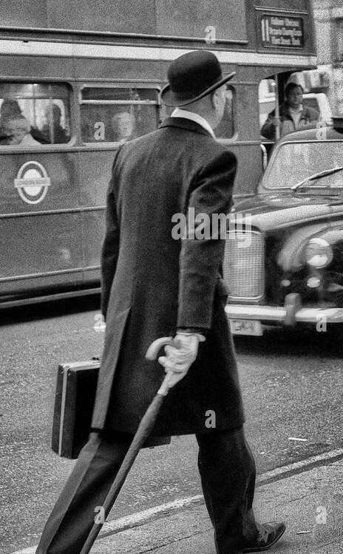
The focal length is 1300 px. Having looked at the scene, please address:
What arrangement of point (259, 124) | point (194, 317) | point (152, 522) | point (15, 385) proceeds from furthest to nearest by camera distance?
point (259, 124), point (15, 385), point (152, 522), point (194, 317)

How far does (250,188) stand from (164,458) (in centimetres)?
873

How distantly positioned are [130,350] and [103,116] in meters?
9.24

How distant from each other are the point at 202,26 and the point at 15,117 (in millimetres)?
2824

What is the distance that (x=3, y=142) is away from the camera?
12.8 meters

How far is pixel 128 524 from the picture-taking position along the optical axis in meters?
5.79

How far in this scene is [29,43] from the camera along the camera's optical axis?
42.1ft

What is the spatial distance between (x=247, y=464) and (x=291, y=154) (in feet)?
21.7

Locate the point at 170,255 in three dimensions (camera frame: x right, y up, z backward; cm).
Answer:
(0, 8, -471)

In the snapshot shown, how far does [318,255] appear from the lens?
9.76 metres

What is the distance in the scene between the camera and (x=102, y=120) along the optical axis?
13.7 metres

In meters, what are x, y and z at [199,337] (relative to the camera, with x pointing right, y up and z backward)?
(0.10, -0.21, -4.55)

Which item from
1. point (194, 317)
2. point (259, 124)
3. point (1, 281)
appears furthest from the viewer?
point (259, 124)

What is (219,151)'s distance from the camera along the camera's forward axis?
183 inches

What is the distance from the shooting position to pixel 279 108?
623 inches

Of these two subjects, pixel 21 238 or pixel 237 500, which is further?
pixel 21 238

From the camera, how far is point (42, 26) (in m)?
12.9

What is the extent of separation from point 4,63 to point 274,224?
395cm

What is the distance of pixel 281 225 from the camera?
32.8ft

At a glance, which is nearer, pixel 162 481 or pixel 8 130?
pixel 162 481

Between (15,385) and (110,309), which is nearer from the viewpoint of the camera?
(110,309)

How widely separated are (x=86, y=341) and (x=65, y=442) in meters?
6.34

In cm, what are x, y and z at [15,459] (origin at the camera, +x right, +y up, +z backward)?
(-85, -100, -717)
